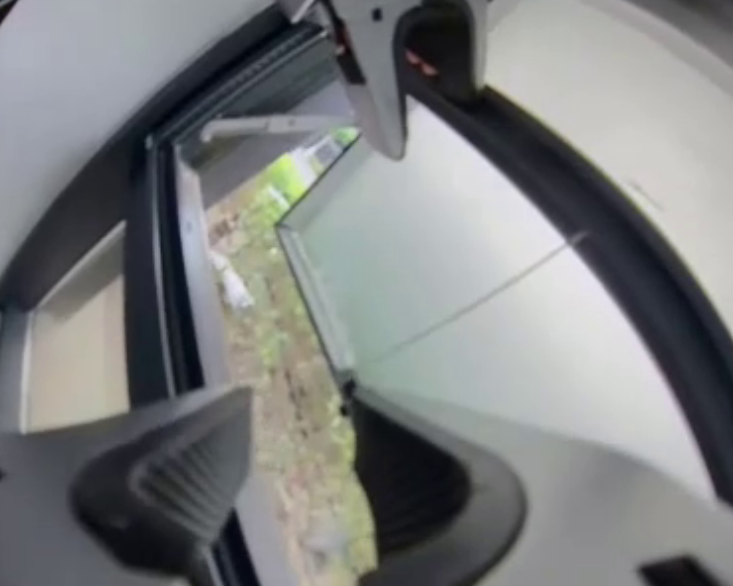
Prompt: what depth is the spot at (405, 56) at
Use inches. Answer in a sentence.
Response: The z-distance from the camera to the spot at (405, 56) is 5.4 in.

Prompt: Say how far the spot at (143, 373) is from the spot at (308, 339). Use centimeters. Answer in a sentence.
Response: The estimated distance from the spot at (308, 339) to the spot at (143, 373) is 162.7 cm.

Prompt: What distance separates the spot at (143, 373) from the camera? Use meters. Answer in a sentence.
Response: The spot at (143, 373) appears at a camera distance of 0.221 m.

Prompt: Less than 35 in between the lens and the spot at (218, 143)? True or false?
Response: true

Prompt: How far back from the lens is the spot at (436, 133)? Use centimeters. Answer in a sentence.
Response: The estimated depth of the spot at (436, 133) from the camera is 47.5 cm.

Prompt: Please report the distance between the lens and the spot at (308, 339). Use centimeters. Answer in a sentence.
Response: The range from the camera to the spot at (308, 339) is 182.7 cm.

